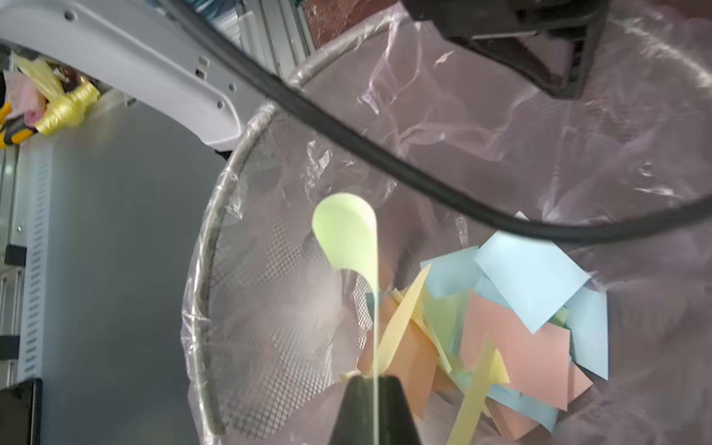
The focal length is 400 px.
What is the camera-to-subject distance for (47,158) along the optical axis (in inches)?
27.15

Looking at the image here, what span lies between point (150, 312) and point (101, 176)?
0.785ft

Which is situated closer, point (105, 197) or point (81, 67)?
point (81, 67)

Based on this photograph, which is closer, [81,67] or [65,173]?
[81,67]

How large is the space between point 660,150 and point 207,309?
212mm

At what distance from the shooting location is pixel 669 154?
0.521 ft

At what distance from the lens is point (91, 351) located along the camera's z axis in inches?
21.88

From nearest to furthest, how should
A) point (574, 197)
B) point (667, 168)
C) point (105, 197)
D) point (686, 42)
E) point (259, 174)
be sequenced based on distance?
point (686, 42)
point (667, 168)
point (259, 174)
point (574, 197)
point (105, 197)

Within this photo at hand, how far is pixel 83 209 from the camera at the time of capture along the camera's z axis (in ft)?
2.063

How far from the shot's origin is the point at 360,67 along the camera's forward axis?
203 millimetres

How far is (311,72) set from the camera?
0.199 m

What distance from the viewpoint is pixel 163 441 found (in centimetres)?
48.7

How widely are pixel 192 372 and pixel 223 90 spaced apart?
208 mm

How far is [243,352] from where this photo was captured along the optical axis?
0.670 feet

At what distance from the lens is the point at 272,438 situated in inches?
7.32

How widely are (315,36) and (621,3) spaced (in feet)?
1.580

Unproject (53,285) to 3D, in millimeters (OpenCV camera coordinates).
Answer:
(-438, 80, 611)

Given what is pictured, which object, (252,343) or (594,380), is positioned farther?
(594,380)

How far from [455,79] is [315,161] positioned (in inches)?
3.48

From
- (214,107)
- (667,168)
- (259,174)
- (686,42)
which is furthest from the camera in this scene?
(214,107)

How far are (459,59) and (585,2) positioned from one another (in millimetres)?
77

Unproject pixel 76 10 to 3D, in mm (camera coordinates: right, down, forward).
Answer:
(-166, -118, 229)

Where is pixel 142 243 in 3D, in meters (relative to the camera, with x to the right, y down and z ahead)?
(-0.294, 0.023, 0.570)
